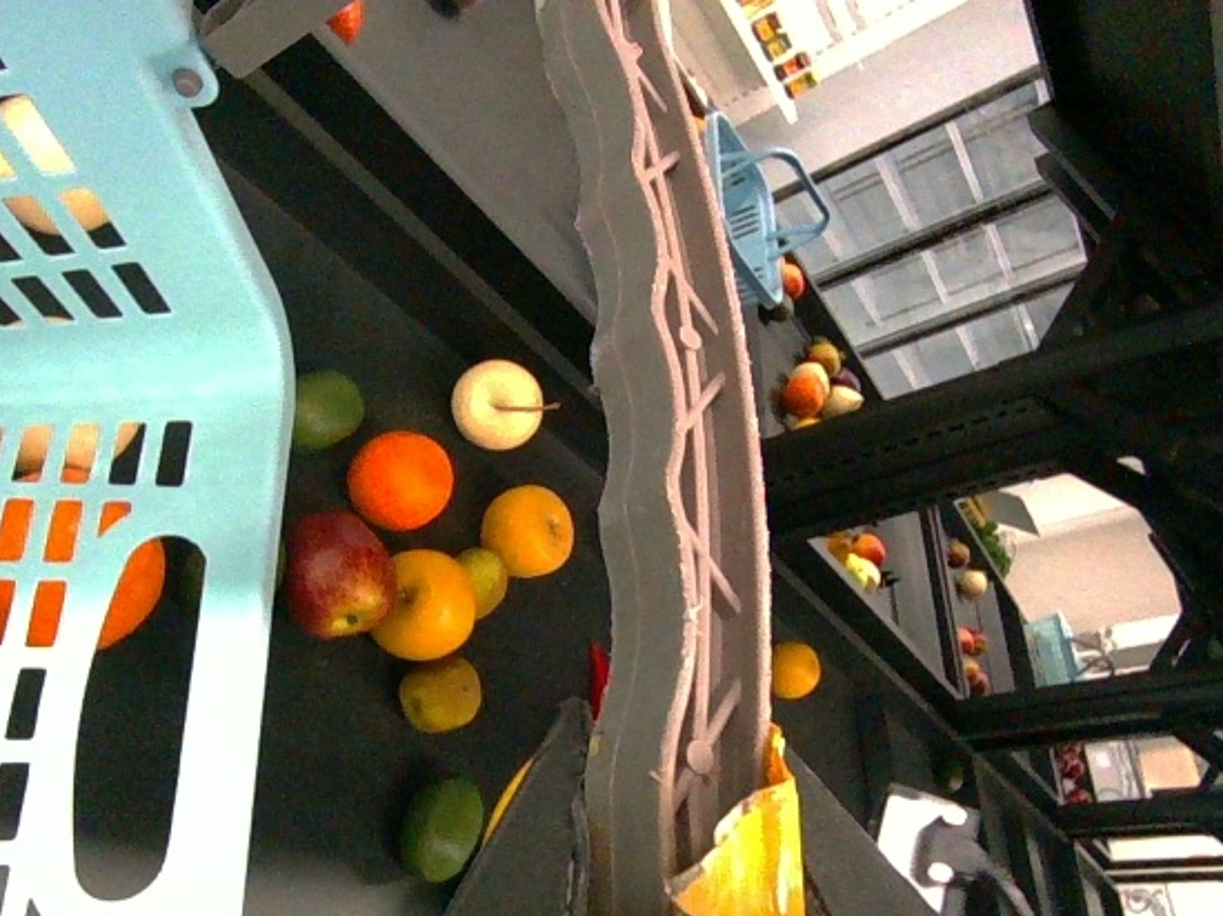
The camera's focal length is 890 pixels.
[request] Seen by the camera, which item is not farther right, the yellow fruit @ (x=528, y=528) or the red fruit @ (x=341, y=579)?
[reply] the red fruit
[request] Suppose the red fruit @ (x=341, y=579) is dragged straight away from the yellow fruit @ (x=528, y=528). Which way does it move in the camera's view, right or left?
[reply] left
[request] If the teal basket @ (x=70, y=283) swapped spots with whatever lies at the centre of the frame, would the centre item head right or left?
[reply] left
